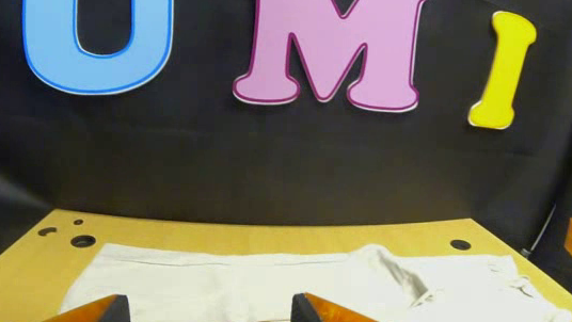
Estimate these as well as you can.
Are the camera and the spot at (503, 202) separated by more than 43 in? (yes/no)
No.
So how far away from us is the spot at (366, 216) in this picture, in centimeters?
74.1 cm.
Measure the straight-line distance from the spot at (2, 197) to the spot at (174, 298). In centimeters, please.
52.4 cm.
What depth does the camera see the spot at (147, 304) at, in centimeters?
44.0 cm.
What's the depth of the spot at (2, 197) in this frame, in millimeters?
593 mm.
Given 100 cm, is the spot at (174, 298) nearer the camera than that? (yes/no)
Yes.
